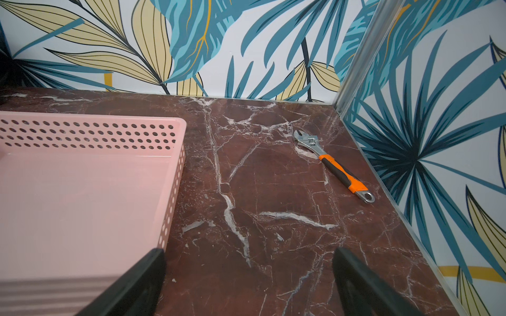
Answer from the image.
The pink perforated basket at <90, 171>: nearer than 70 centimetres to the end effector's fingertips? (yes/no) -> yes
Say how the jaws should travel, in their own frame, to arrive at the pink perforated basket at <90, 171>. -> left: 27.8 centimetres, down: 7.4 centimetres, forward: 20.1 centimetres
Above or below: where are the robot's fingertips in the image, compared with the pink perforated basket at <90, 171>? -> below
